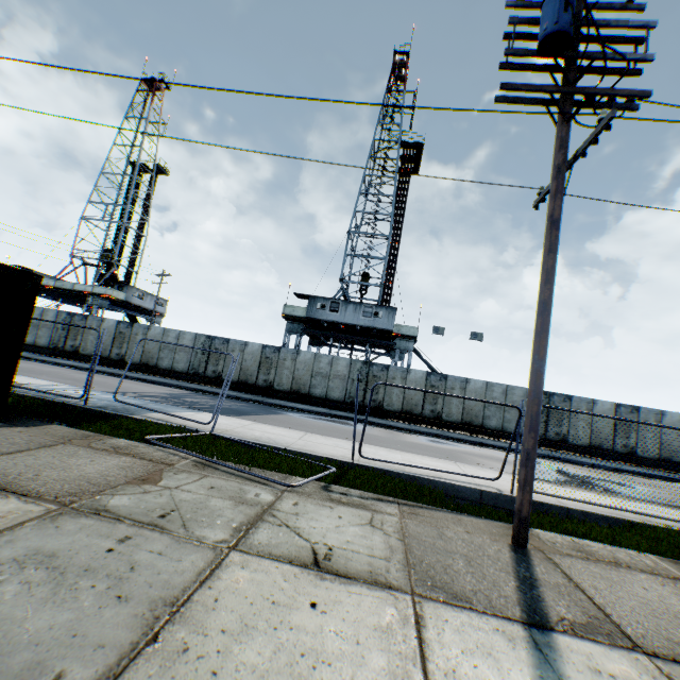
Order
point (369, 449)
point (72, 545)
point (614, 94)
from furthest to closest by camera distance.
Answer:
1. point (369, 449)
2. point (614, 94)
3. point (72, 545)

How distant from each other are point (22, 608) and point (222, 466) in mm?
3895

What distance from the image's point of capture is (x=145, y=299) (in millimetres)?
39250

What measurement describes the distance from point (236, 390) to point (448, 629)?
70.0 feet

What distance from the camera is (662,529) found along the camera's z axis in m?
6.57

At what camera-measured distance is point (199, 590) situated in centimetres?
285

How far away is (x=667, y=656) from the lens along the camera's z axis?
120 inches

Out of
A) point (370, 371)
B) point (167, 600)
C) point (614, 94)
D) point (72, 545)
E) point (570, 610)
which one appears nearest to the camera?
point (167, 600)

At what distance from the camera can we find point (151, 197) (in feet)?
143

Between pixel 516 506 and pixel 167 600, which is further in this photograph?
pixel 516 506

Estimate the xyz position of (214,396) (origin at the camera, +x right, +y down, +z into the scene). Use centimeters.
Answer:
(-704, 318, 1900)

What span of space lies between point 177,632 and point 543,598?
11.9 ft

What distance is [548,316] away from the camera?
209 inches

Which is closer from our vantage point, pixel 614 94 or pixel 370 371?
pixel 614 94

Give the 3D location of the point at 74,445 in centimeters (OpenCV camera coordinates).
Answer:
(-465, 185, 596)

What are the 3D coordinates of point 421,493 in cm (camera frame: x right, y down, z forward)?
(167, 316, 699)

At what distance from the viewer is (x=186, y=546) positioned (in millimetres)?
3455

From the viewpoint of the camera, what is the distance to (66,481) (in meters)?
4.46

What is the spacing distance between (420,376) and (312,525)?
1803 cm

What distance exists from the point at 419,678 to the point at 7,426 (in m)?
7.92

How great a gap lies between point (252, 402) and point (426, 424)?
35.1 feet

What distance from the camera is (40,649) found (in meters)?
2.08

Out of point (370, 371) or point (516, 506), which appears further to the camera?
point (370, 371)
